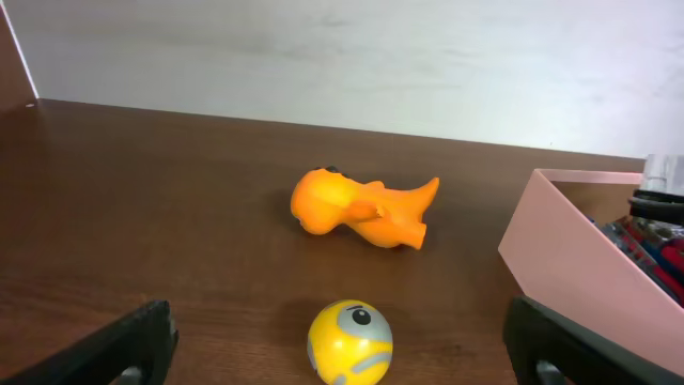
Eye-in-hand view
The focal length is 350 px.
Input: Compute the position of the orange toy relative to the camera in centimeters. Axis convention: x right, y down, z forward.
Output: (3.5, 1.8, 32.3)
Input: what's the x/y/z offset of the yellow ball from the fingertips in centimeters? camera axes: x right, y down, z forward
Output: (0.5, 5.2, 11.7)
